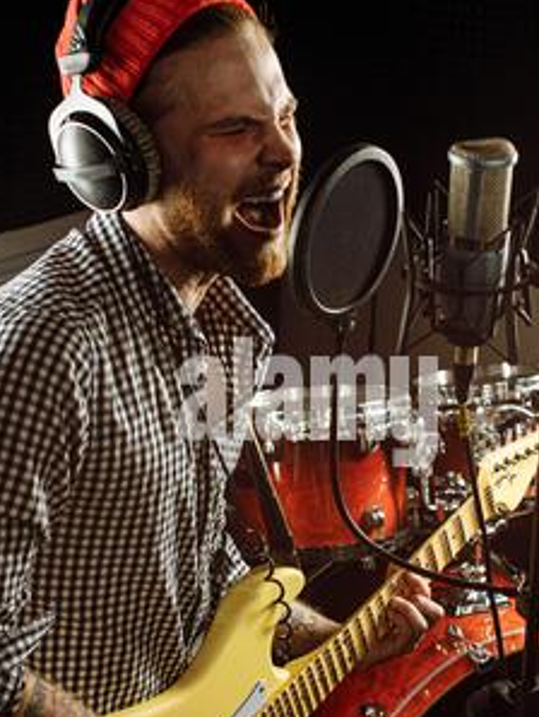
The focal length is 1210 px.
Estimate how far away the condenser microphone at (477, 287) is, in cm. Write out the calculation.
Opposite edges: (484, 138), (459, 403)
Actual size across the line of sight ≈ 32.9 cm
Size in the image = √((484 - 459)² + (403 - 138)²) = 266 px
Depth = focal length · actual size / size in the image = 1210 · 32.9 / 266 = 149.7 cm
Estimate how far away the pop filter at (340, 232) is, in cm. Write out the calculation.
Opposite edges: (374, 145), (318, 315)
Actual size across the line of sight ≈ 20.3 cm
Size in the image = √((374 - 318)² + (315 - 145)²) = 179 px
Depth = focal length · actual size / size in the image = 1210 · 20.3 / 179 = 137.2 cm
